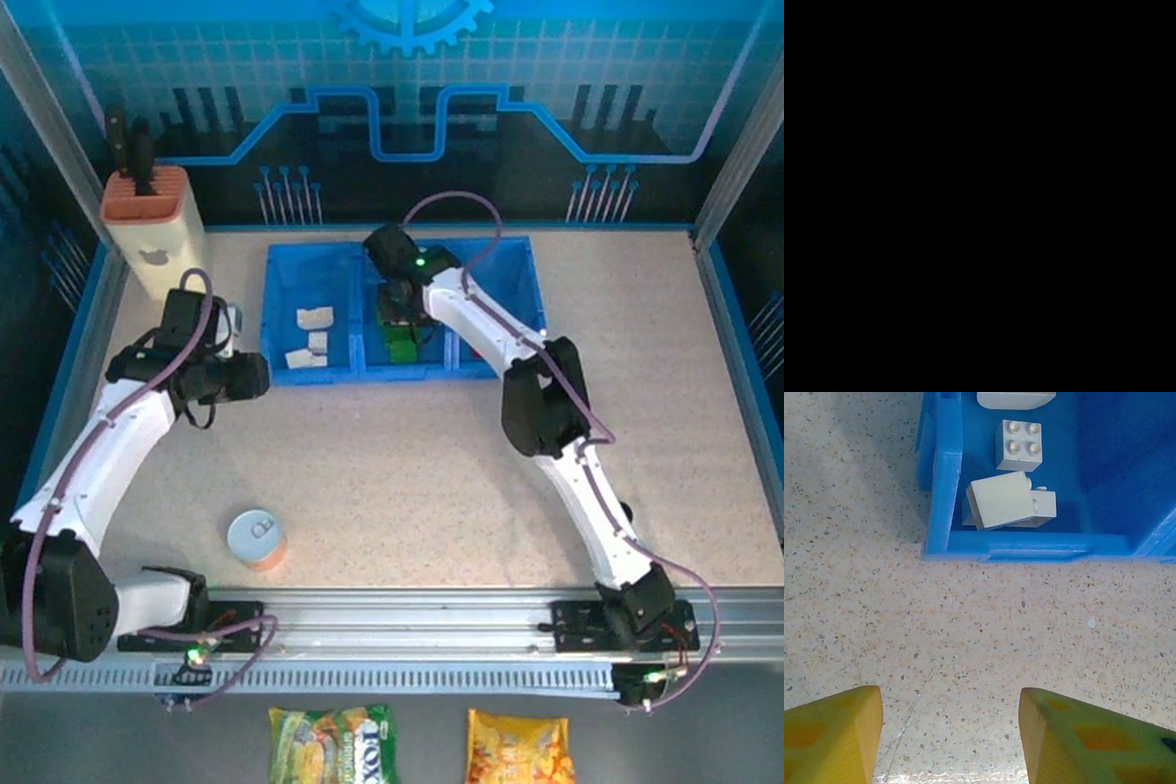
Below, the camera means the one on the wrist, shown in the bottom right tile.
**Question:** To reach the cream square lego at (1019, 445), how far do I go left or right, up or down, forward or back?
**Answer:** right 2.0 inches, then up 2.4 inches, then forward 7.7 inches

